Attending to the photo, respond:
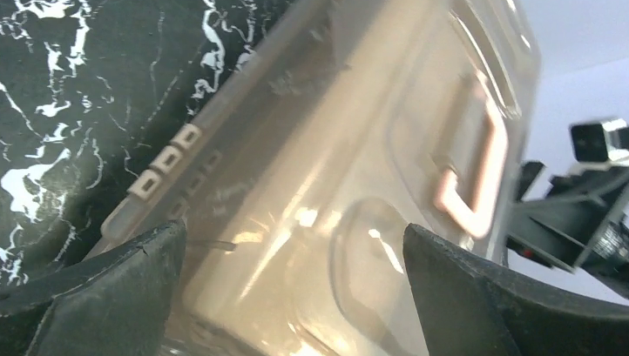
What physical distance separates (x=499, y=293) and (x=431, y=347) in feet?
0.154

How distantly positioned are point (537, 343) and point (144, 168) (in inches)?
12.27

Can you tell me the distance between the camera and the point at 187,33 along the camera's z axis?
0.359 metres

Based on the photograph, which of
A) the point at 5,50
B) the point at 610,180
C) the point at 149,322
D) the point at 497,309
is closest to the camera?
the point at 497,309

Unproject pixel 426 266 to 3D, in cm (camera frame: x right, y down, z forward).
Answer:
(3.7, 2.9, 12.5)

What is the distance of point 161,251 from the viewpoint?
0.121 metres

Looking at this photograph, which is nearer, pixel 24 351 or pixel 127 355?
pixel 24 351

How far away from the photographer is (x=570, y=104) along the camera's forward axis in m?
0.834

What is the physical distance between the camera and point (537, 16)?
0.652m

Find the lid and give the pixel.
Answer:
[320,190]

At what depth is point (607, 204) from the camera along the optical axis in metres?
0.318

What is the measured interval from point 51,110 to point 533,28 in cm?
74.7

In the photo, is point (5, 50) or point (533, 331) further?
point (5, 50)

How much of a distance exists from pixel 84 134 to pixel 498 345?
311 mm

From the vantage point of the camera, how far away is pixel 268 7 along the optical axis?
1.418 feet

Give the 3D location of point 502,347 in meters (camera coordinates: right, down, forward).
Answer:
(0.039, 0.035, 0.079)

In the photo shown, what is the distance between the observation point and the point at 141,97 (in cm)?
32.2

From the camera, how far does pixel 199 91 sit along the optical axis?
36.1cm
